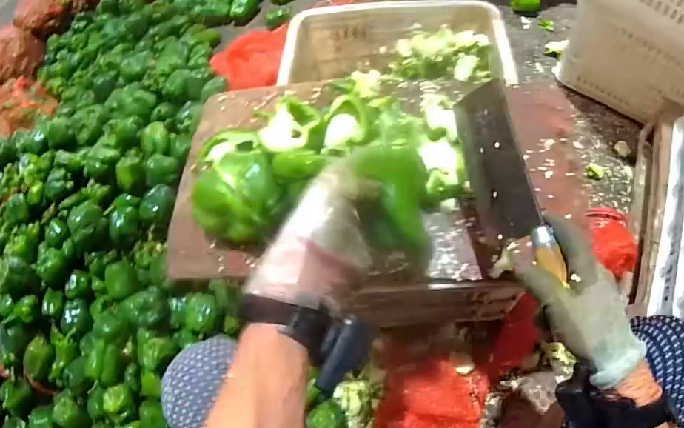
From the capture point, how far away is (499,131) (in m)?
0.392

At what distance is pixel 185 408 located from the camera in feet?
1.175

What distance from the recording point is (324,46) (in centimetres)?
82.9

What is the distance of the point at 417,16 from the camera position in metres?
0.779

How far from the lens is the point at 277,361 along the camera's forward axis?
0.315 meters

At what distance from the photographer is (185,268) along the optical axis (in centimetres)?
55.1

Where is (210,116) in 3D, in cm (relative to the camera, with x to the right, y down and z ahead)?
(-20.2, -15.3, 67.0)

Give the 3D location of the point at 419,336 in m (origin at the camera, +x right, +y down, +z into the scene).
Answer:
(0.124, 0.197, 0.711)

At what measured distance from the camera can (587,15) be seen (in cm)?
78.9

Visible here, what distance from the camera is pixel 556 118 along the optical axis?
1.876ft

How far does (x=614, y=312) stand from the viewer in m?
0.295

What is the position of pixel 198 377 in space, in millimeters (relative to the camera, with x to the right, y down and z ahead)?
(-129, 136, 367)

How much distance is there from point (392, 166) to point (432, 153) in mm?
153

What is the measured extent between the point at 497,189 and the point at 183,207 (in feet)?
1.232

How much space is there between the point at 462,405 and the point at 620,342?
395 millimetres
